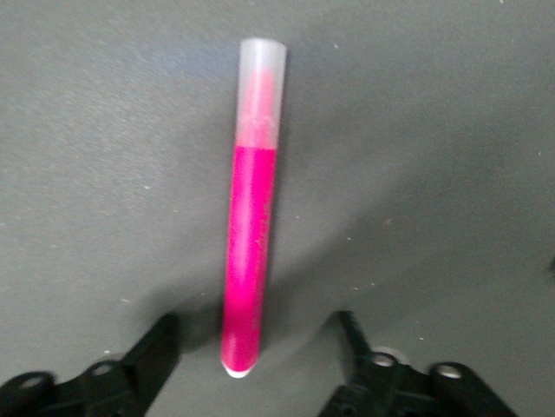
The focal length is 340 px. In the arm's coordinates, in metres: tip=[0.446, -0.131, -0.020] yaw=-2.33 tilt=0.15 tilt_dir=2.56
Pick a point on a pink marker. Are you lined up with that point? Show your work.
Pink marker: at (263, 56)
Where the gripper would land: (259, 339)
Error right in the image ≈ 0.006 m
Error up in the image ≈ 0.124 m
Image right, in the arm's axes = (cos(yaw), sin(yaw)) = (cos(-2.33), sin(-2.33)) = (-0.688, -0.725)
Image up, in the arm's axes = (-sin(yaw), cos(yaw)) = (0.725, -0.688)
Move = error right × image right + error up × image up = 0.006 × (-0.688, -0.725) + 0.124 × (0.725, -0.688) = (0.086, -0.090) m
Goal = tip + move = (0.446, -0.131) + (0.086, -0.090) = (0.532, -0.221) m
Length of the move = √(0.086² + (-0.090)²) = 0.124 m
Lined up (within 0.02 m)? 0.124 ≥ 0.02, so no
